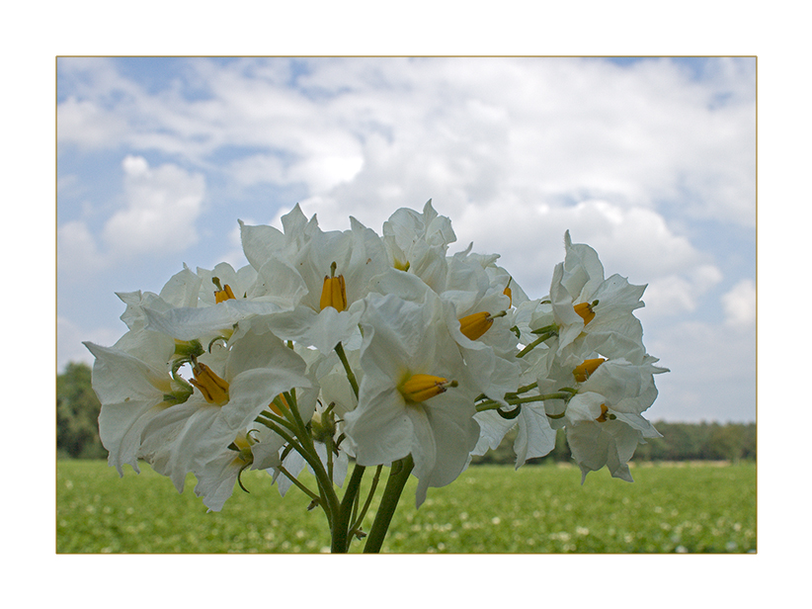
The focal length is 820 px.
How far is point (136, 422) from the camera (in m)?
0.14
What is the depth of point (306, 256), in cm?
14.0
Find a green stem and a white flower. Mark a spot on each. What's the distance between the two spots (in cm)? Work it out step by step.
Green stem: at (313, 463), depth: about 14.6 cm
White flower: at (412, 393), depth: about 13.0 cm
Offset in the image plane: about 2.2 cm
Depth offset = 14.6 - 13.0 = 1.6 cm
Straight-line distance = sqrt(offset in the image plane^2 + depth offset^2) = sqrt(2.2^2 + 1.6^2) = 2.7 cm
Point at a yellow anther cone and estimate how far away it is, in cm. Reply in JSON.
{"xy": [424, 388], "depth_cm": 12.9}
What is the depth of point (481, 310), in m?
0.14
